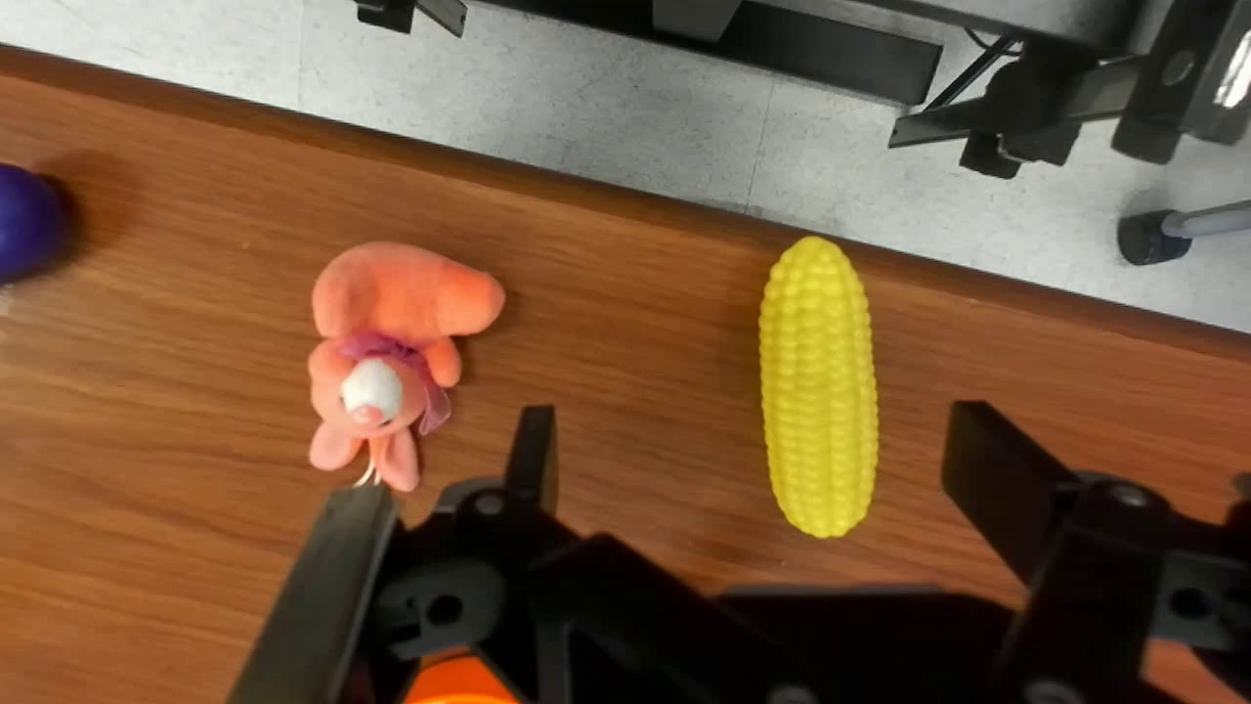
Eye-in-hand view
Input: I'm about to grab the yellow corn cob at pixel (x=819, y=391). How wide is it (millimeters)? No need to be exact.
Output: roughly 32mm
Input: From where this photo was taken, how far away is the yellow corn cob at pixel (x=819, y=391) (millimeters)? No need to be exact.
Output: roughly 200mm
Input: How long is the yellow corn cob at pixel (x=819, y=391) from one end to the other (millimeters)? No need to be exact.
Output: roughly 89mm
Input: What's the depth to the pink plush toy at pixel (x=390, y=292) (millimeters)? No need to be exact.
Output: roughly 212mm
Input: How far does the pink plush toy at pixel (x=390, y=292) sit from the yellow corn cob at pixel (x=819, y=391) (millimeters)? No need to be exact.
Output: roughly 127mm
